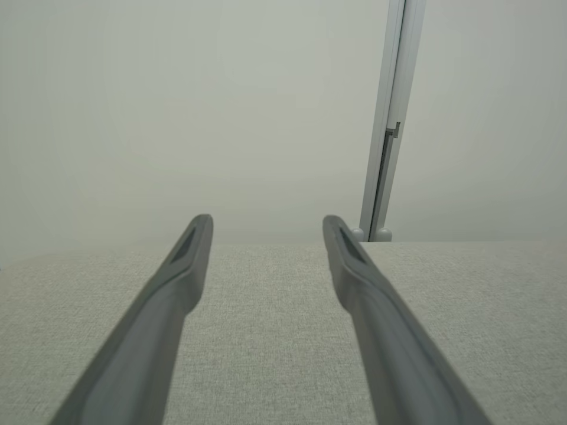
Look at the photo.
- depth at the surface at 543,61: 0.585 m
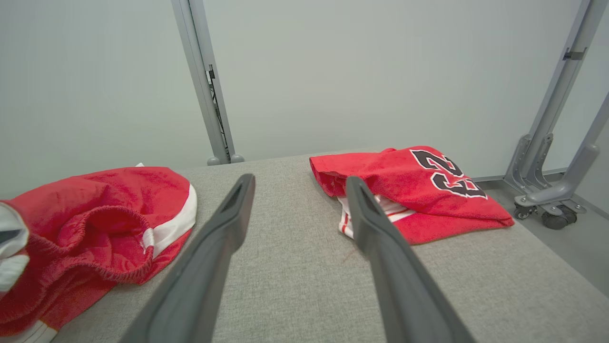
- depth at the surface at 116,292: 0.199 m
